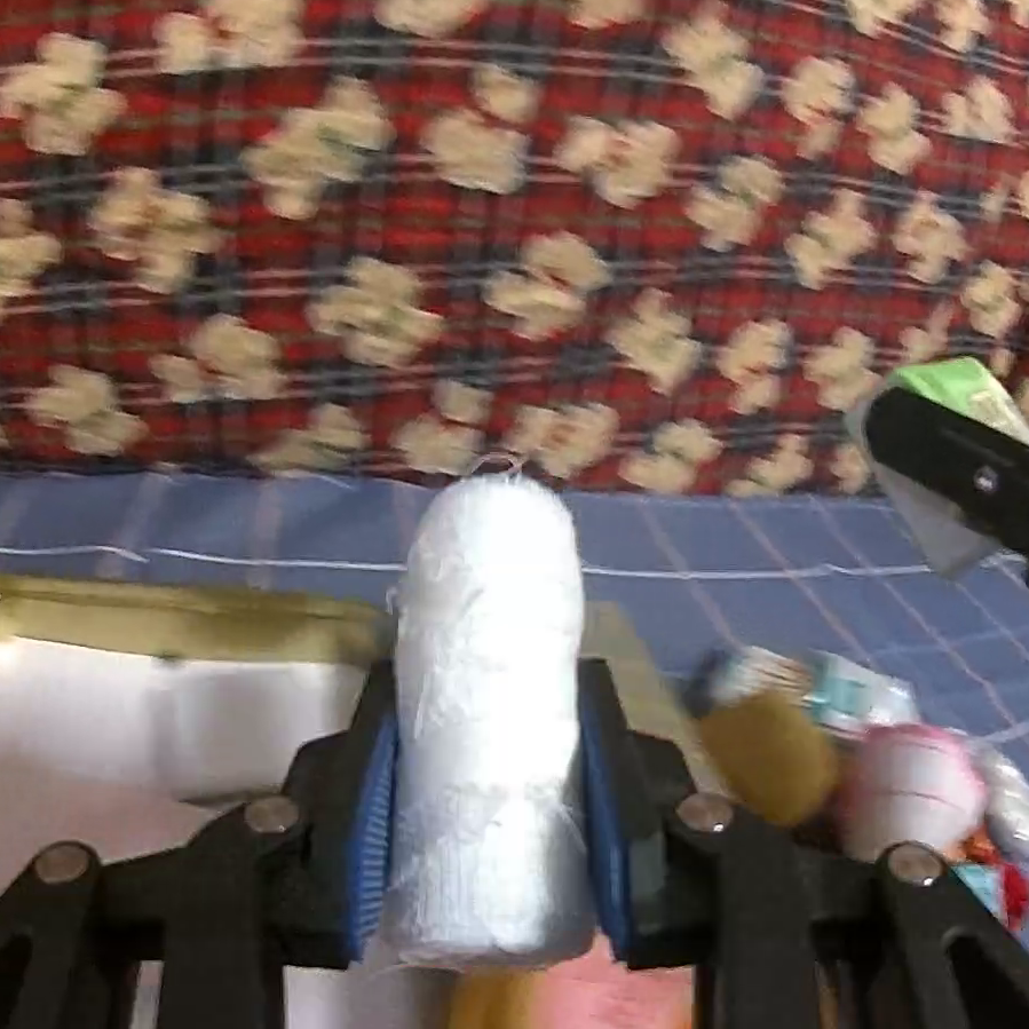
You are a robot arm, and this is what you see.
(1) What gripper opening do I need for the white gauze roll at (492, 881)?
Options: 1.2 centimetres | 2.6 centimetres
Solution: 2.6 centimetres
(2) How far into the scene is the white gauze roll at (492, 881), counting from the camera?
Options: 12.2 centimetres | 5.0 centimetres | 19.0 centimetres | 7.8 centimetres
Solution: 7.8 centimetres
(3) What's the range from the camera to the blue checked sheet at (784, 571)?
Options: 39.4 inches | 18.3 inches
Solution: 18.3 inches
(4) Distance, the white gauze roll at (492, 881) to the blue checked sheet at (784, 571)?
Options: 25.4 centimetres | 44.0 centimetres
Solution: 44.0 centimetres
